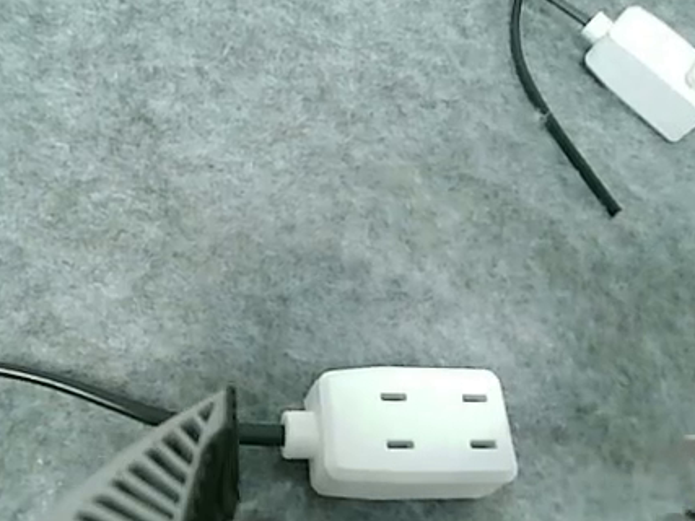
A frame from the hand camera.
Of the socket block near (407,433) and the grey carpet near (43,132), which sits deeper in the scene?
The more distant is the grey carpet.
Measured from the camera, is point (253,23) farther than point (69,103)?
yes
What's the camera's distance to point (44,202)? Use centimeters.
I'd estimate 19.8 centimeters.
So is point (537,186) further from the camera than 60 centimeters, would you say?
no
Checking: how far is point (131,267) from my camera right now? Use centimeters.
Point (131,267) sits about 19.7 centimeters away.
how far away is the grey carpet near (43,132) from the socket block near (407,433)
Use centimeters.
They're about 13.3 centimeters apart.
